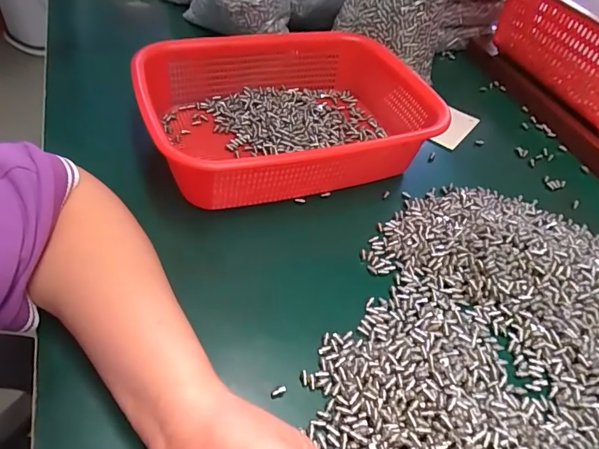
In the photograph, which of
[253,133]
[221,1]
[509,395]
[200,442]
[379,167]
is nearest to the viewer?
[200,442]

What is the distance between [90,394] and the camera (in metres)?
0.271

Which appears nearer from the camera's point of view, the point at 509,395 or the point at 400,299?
the point at 509,395

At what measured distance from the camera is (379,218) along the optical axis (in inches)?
16.37

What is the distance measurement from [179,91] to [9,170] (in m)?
0.280

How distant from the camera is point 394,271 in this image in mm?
378

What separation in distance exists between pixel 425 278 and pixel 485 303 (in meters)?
0.050

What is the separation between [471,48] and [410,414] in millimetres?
608

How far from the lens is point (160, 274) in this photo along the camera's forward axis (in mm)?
280

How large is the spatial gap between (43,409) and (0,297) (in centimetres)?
8.0

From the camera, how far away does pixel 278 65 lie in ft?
1.731

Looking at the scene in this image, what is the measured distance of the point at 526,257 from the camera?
0.378 metres

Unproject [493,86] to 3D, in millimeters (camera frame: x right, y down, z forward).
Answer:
(277, -198, 633)

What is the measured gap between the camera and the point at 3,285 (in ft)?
0.768

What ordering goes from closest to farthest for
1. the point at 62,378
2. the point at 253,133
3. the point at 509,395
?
the point at 62,378, the point at 509,395, the point at 253,133

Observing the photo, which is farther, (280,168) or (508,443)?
(280,168)

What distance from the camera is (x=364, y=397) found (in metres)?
0.292

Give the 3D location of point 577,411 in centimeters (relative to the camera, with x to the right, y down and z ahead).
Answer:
(19.2, 13.0, 30.9)

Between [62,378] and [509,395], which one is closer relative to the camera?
[62,378]

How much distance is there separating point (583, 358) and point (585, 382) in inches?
0.72

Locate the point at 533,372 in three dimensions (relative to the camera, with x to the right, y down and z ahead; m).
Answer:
(0.174, 0.110, 0.330)

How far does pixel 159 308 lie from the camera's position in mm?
256

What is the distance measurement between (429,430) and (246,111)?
36.8cm
